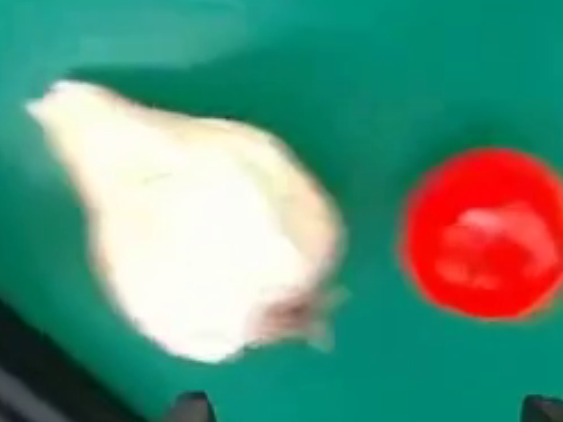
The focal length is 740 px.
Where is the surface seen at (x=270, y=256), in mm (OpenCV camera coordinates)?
(-2, 9, 134)

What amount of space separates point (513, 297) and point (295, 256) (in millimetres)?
41

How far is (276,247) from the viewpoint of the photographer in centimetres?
13.4

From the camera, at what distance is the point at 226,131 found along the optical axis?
14.5 cm

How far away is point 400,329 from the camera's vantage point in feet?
0.57

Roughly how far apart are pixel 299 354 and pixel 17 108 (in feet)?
0.28

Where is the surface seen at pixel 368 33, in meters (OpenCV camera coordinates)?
(0.016, -0.033, 0.142)

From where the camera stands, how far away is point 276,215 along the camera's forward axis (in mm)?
136

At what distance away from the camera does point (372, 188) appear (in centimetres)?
15.8

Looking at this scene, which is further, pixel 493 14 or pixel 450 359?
pixel 450 359

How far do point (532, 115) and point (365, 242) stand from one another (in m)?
0.04

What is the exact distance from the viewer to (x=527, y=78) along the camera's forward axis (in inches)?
5.61

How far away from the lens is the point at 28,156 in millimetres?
163

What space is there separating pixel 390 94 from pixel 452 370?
0.239 ft

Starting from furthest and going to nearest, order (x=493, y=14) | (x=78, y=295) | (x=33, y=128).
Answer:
1. (x=78, y=295)
2. (x=33, y=128)
3. (x=493, y=14)

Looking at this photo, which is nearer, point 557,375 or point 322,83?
point 322,83

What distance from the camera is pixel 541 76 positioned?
0.466ft

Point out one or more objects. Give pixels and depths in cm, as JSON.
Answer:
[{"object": "small red ball", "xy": [486, 233], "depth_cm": 13.2}]
